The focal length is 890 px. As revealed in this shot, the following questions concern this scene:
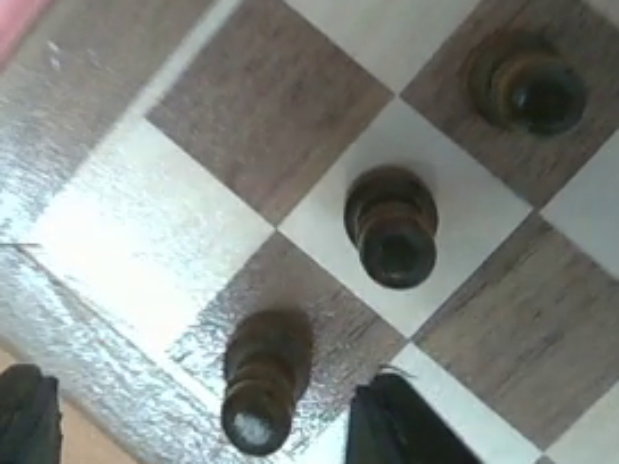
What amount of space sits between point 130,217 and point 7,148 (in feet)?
0.083

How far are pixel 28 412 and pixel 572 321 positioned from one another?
0.103 metres

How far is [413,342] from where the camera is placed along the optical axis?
16.1cm

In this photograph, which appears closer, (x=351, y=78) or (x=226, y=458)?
(x=351, y=78)

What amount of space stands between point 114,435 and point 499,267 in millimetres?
76

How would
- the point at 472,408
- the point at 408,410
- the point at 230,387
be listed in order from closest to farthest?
the point at 408,410
the point at 230,387
the point at 472,408

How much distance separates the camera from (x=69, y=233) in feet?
0.517

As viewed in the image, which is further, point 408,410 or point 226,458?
point 226,458

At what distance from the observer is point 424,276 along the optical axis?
0.427 ft

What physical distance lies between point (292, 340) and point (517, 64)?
6.3 cm

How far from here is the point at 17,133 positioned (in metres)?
0.153

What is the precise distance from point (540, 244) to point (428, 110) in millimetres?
29

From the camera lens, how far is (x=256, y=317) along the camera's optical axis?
0.161m

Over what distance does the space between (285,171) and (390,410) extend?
0.245ft

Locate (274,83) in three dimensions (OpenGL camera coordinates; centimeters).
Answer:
(-0.6, 2.5, -14.9)

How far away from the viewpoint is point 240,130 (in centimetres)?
15.2

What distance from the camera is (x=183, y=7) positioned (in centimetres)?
14.6

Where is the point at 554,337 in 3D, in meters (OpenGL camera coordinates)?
(0.041, -0.017, -0.160)

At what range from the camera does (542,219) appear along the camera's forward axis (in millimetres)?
154

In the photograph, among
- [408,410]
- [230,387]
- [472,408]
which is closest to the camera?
[408,410]

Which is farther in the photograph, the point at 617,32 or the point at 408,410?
the point at 617,32

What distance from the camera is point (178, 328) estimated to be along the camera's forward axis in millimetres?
162

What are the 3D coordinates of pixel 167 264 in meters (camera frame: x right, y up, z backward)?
(-0.025, -0.006, -0.159)
